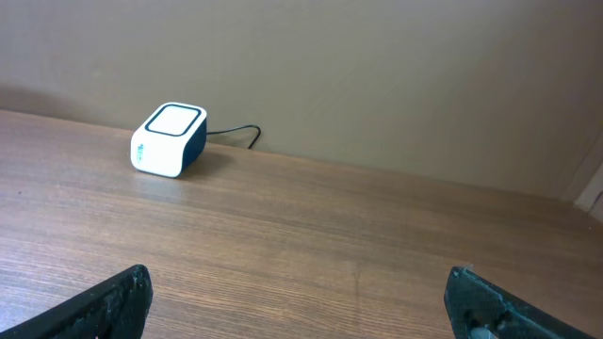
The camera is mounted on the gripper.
Checking the surface at [26, 144] against the surface at [197, 307], the farther from the camera turns out to be the surface at [26, 144].
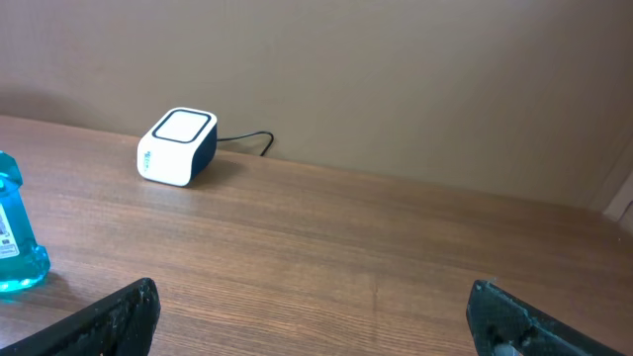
Checking the surface at [120, 58] against the surface at [562, 275], the farther from the camera turns out to be the surface at [120, 58].
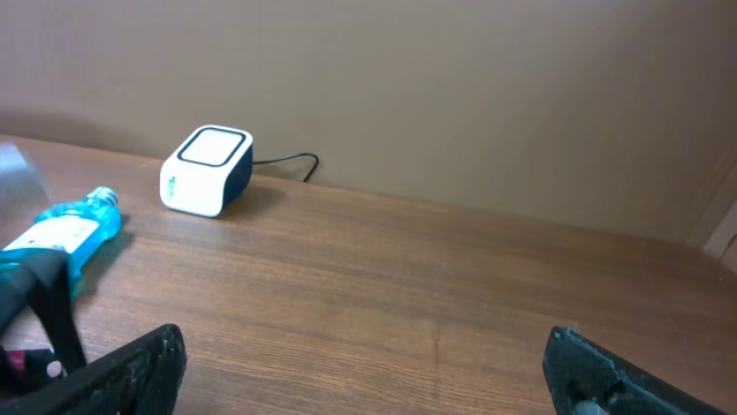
Checking the surface at [716, 44] against the surface at [168, 372], the farther from the camera turns out to be the surface at [716, 44].
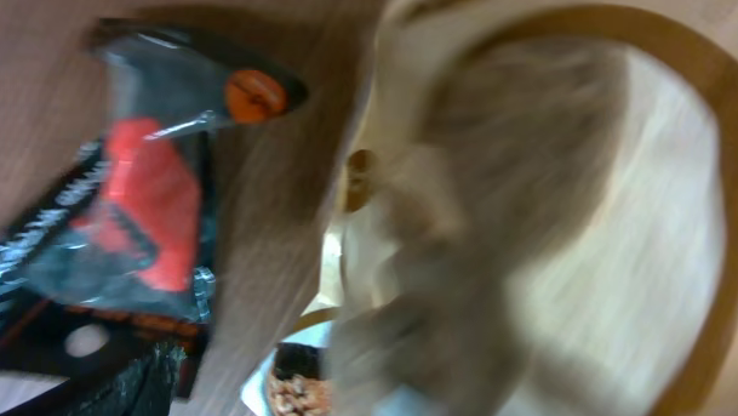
Checking the surface at [85, 109] against the surface at [322, 47], the farther from the camera turns out to be the surface at [322, 47].
